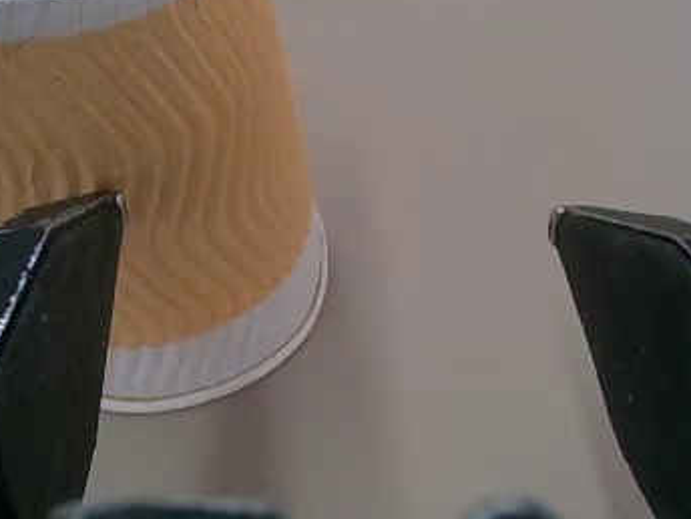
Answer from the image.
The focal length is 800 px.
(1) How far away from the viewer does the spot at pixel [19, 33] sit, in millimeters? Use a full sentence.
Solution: The spot at pixel [19, 33] appears at a camera distance of 95 mm.
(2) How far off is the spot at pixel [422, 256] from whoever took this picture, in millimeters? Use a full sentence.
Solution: From the viewpoint of this photo, the spot at pixel [422, 256] is 166 mm away.
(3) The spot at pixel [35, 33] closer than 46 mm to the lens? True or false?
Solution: false
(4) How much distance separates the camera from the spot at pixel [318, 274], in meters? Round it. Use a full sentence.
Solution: The range from the camera to the spot at pixel [318, 274] is 0.16 m.
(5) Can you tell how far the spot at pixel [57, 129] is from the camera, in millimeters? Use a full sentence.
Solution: The camera sees the spot at pixel [57, 129] at a depth of 104 mm.
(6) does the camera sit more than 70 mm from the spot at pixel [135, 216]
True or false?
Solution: true
